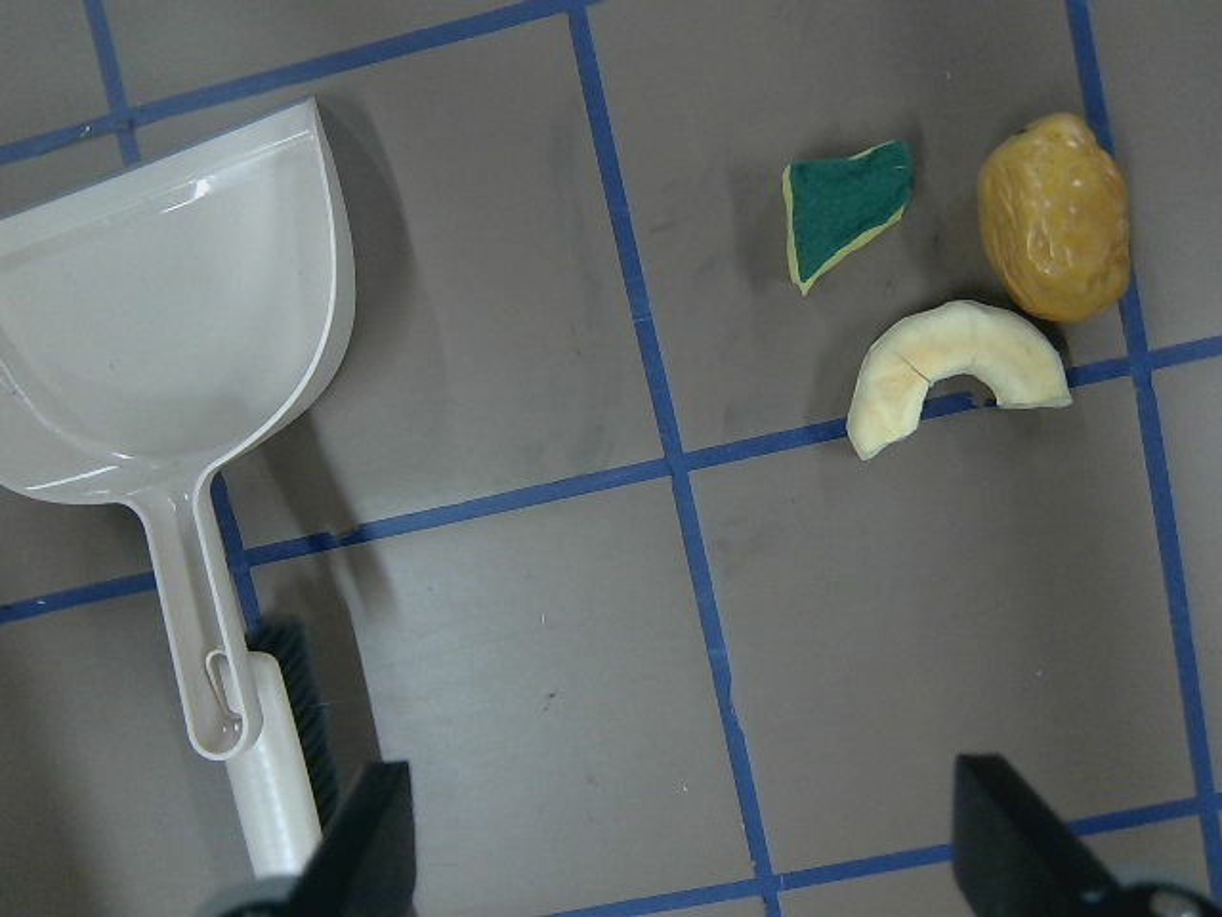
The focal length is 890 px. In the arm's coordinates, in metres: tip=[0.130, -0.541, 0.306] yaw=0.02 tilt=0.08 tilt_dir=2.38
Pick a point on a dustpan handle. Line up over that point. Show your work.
Dustpan handle: pixel (201, 616)
Going straight down, the gripper lands at: (675, 541)
Error right in the image ≈ -0.218 m
Error up in the image ≈ -0.021 m
Image right, in the arm's axes = (cos(yaw), sin(yaw)) = (cos(0.02), sin(0.02)) = (1.000, 0.020)
Image up, in the arm's axes = (-sin(yaw), cos(yaw)) = (-0.020, 1.000)
Move = error right × image right + error up × image up = -0.218 × (1.000, 0.020) + (-0.021) × (-0.020, 1.000) = (-0.218, -0.025) m
New position = tip + move = (0.130, -0.541) + (-0.218, -0.025) = (-0.088, -0.566) m
Length of the move = √((-0.218)² + (-0.025)²) = 0.219 m
Lined up to begin with (within 0.02 m)? 0.219 ≥ 0.02, so no
